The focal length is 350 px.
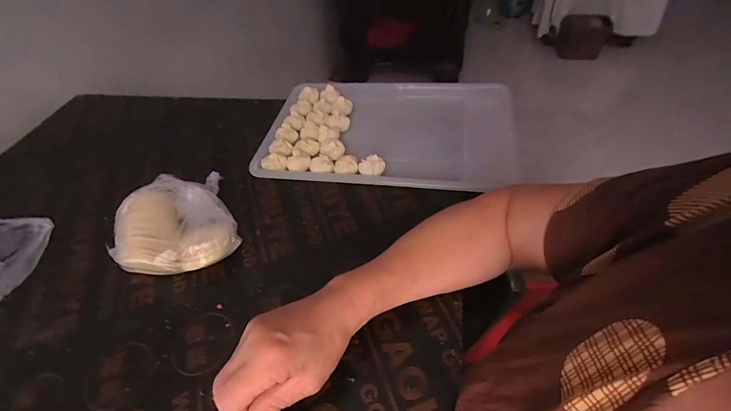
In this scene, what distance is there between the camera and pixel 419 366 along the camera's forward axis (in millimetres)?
322

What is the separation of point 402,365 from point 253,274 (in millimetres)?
196

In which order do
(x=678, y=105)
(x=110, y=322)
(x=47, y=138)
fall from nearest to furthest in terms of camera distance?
1. (x=110, y=322)
2. (x=47, y=138)
3. (x=678, y=105)

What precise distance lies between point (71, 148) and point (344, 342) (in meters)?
0.566

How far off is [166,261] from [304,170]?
205mm

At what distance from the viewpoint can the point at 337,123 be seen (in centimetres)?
53.4

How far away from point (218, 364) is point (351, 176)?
262mm

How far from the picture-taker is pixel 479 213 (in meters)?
0.347

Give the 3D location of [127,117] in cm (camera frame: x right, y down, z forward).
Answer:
(-40.3, -14.9, 58.9)

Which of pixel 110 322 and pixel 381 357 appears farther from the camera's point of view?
pixel 110 322

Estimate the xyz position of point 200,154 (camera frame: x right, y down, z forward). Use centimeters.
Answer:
(-25.9, -8.0, 54.7)

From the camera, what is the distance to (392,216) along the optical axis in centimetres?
44.0

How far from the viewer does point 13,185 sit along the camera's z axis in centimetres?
51.4

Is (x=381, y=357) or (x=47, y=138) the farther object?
(x=47, y=138)

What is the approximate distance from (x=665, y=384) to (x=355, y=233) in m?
0.316

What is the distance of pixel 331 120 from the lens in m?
0.546

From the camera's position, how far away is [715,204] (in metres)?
0.184

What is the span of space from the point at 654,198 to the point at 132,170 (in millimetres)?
625

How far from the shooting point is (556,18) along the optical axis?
5.202ft

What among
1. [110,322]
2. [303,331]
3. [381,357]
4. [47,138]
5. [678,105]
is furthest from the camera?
[678,105]

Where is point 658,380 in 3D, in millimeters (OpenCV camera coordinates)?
(133, 80, 158)

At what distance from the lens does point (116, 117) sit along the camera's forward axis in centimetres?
59.3

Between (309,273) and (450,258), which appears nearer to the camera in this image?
(450,258)
